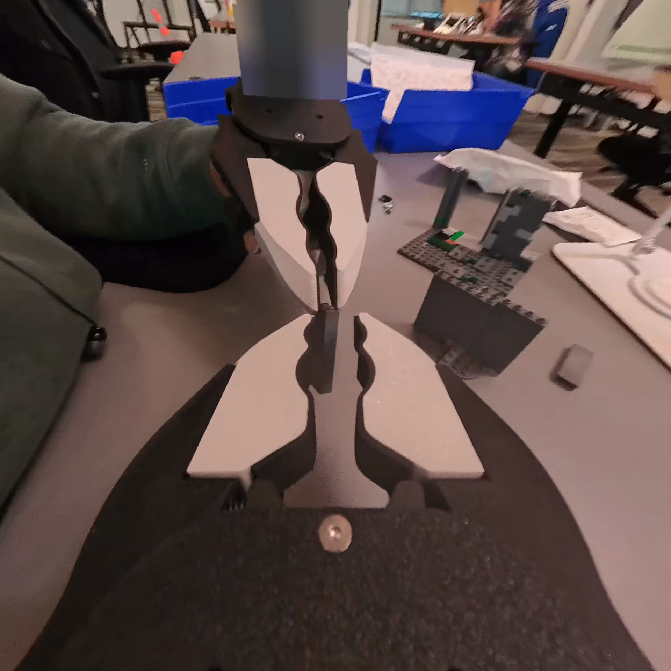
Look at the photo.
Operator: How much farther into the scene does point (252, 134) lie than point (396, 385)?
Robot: 7.2 cm
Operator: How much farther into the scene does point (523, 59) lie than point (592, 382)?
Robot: 253.3 cm
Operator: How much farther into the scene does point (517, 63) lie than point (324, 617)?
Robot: 268.4 cm
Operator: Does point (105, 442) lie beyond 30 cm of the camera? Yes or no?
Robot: no
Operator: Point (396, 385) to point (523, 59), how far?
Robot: 424.0 cm
